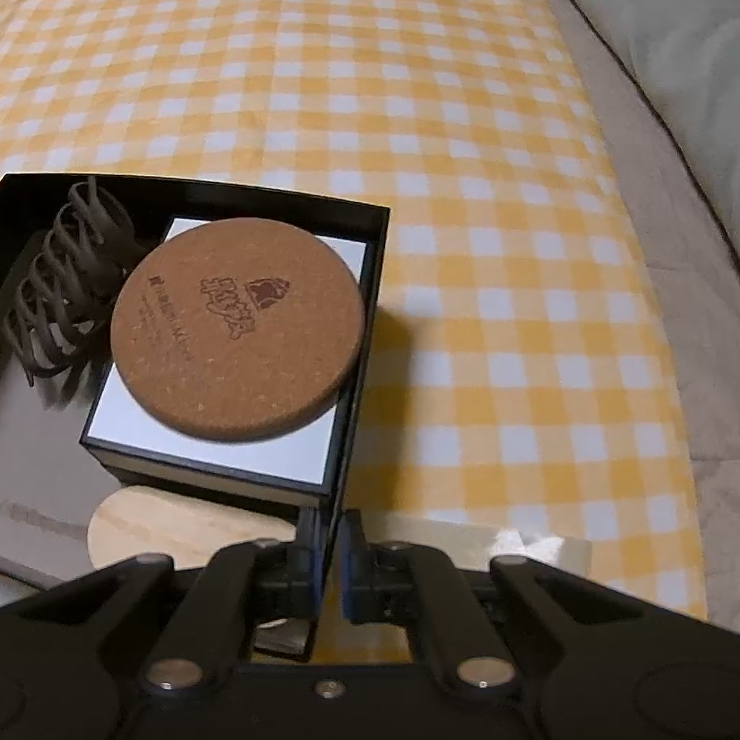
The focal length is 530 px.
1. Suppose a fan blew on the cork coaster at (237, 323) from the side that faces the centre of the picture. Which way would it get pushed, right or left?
left
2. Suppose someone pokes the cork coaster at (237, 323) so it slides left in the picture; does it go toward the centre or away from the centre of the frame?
away from the centre
